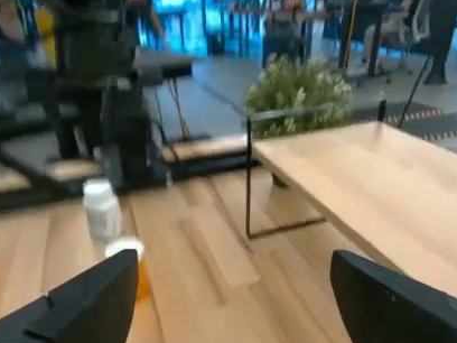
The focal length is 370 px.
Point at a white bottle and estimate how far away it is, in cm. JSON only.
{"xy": [101, 204], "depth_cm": 51.0}
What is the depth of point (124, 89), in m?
0.46
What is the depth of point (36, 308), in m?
0.07
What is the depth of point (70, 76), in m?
0.40
